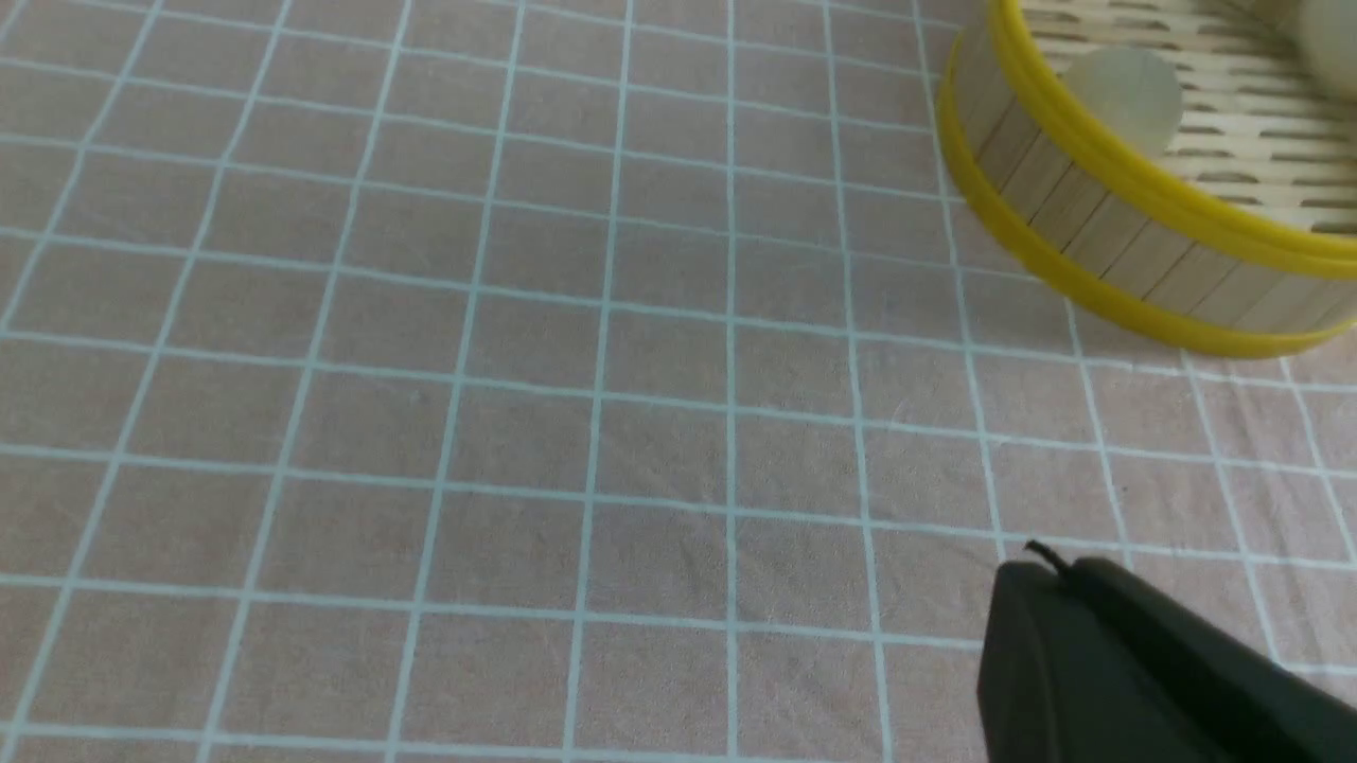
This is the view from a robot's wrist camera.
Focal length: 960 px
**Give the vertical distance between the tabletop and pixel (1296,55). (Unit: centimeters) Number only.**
2.9

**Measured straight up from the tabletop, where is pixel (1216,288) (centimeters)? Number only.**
3.4

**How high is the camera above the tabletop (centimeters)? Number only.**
28.7

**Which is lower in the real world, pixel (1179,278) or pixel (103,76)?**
pixel (103,76)

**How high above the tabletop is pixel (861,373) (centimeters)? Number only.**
0.0

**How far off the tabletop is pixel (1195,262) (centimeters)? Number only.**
4.3

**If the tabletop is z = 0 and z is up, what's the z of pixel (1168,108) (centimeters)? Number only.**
5.9

